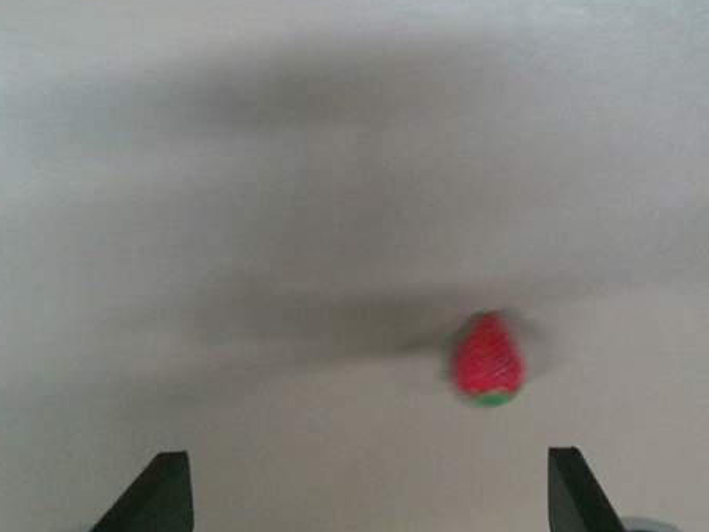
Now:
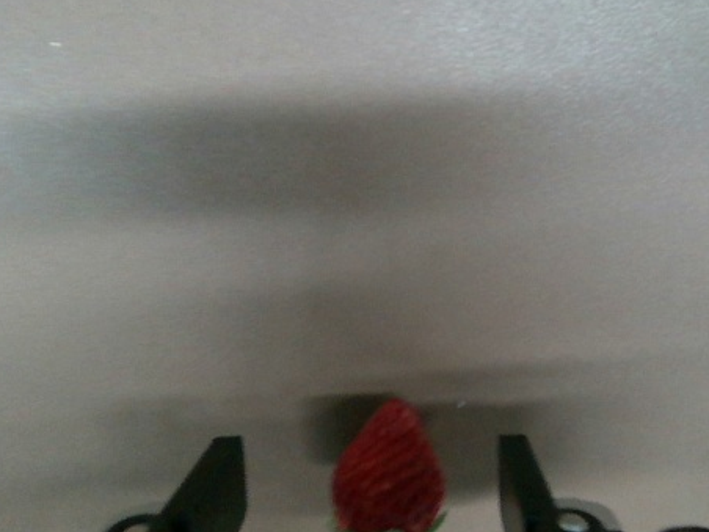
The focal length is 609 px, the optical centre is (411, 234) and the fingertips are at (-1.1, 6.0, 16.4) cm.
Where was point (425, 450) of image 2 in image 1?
[510, 348]
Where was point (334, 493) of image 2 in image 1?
[451, 370]
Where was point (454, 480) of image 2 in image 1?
[530, 363]
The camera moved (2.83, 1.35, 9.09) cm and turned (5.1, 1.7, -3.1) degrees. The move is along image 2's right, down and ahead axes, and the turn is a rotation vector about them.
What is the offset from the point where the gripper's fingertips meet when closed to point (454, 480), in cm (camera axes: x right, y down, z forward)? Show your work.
Same point in image 1: (530, 363)
Lens distortion: small
Without the rotation = (530, 363) rotated by (-5.1, -1.7, 3.1) degrees = (505, 426)
Parallax in y = 426 − 480 = -54 px
Pixels from centre = 426 − 234 = 192 px
Depth = (focal length × move down − pixels from centre × move ahead) ÷ parallax = (609 × 1.35 − 192 × 9.09) ÷ (-54) = (822.15 − 1745.28) ÷ (-54) = -923.13 ÷ (-54) = 17.1 cm
Right of the camera = (x − centre x) × depth ÷ focal length = (454 − 411) × 17.1 ÷ 609 = 1.2 cm
Down from the camera = (y − centre y) × depth ÷ focal length = (480 − 234) × 17.1 ÷ 609 = 6.9 cm
Offset = (right, down, depth) − fingertips = (1.2, 6.9, 17.1) − (-1.1, 6.0, 16.4) = (2.3, 0.9, 0.7) cm
Between the fingers? maybe
